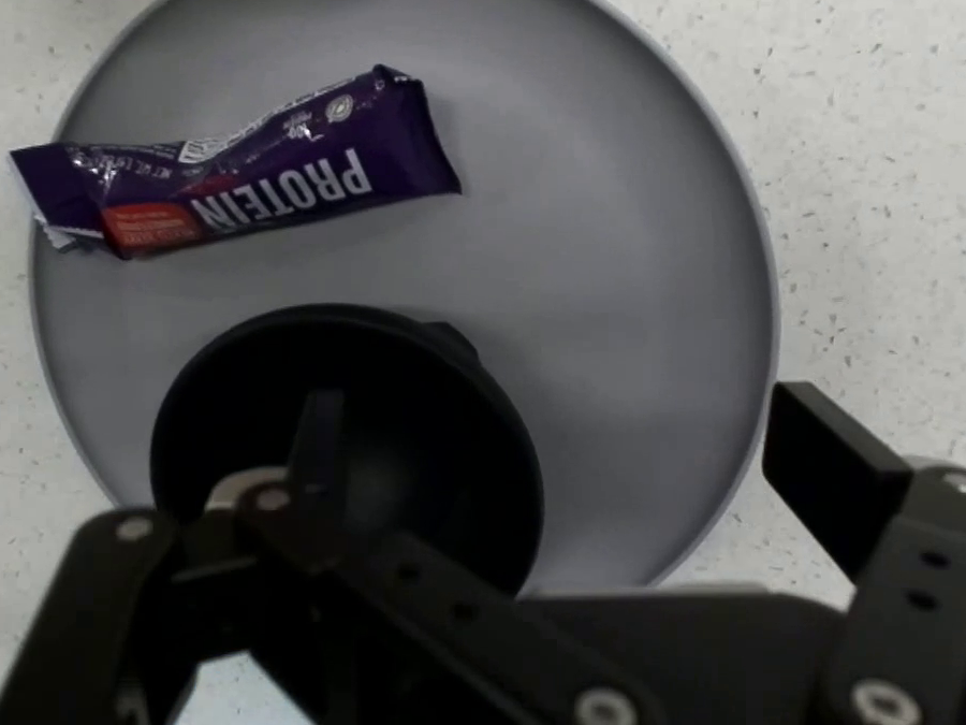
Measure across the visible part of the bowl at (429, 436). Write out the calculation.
Actual size ≈ 11.1 cm
Edges: (168, 390), (538, 471)
Size in pixels = √((538 − 168)² + (471 − 390)²) = 379 px
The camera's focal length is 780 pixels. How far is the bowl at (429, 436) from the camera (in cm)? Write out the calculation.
Distance from the camera = focal length × actual size / size in pixels = 780 × 11.1 / 379 = 22.8 cm
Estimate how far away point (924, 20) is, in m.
0.224
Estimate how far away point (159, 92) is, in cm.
27.1
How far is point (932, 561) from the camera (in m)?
0.090
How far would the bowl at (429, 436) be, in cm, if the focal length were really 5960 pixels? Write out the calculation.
Distance from the camera = focal length × actual size / size in pixels = 5960 × 11.1 / 379 = 174.6 cm
